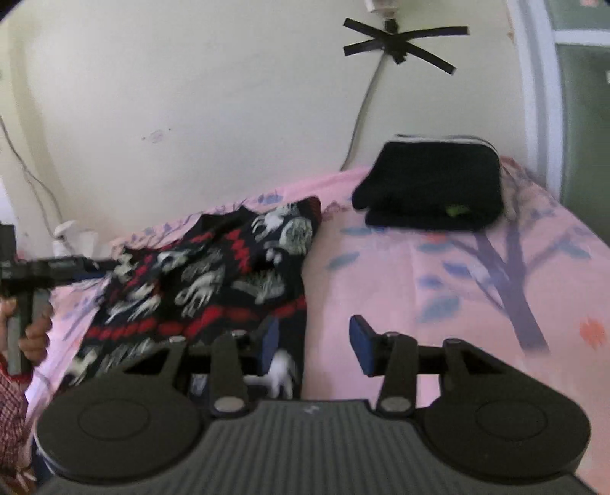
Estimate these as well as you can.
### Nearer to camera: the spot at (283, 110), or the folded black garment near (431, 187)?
folded black garment near (431, 187)

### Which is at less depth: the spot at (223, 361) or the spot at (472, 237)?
spot at (223, 361)

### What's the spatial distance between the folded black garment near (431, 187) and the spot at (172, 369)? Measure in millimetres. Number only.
288

